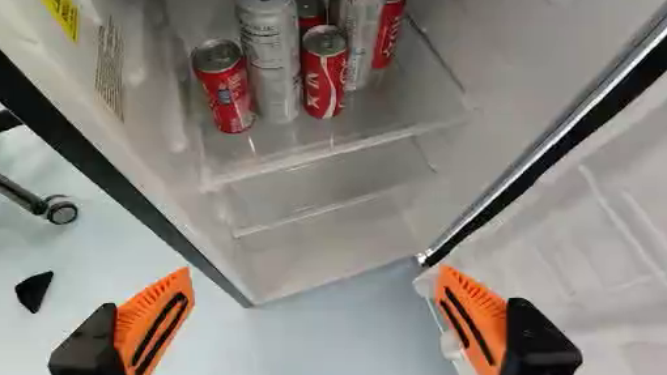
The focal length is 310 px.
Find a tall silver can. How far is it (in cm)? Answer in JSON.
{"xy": [270, 50], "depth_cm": 32.8}
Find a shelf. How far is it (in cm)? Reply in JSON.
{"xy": [328, 150], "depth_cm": 41.1}
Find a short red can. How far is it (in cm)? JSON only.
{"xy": [224, 89], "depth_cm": 35.5}
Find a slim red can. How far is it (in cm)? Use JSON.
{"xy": [390, 24], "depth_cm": 41.7}
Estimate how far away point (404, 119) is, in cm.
44.9
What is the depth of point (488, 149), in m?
0.451
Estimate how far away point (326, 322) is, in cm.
66.0
